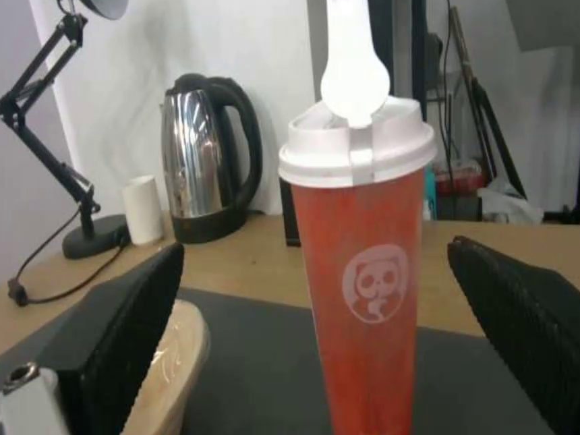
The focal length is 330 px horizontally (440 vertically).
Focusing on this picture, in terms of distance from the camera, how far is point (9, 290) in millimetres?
538

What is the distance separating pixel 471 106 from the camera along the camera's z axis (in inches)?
84.91

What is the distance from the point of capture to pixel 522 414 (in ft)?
0.823

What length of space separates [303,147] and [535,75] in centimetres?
259.5

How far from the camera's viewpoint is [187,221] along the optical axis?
2.075ft

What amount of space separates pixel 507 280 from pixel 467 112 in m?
2.564

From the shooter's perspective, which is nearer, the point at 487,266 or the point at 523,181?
the point at 487,266

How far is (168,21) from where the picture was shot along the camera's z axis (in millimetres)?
718

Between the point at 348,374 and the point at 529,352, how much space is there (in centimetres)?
12.7

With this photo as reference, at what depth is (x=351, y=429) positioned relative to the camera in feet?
0.714

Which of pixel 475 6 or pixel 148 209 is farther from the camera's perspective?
pixel 475 6

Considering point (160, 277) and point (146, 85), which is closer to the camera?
point (160, 277)

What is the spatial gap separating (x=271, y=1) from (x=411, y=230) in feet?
1.726

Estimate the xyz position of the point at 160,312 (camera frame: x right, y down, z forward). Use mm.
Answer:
(-40, 22, 102)

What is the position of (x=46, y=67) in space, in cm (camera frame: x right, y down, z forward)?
(-71.3, -33.0, 94.7)

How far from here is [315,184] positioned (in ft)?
0.529

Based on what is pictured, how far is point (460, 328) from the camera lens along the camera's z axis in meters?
0.338

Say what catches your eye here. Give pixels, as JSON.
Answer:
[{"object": "beige bowl", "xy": [166, 377]}]
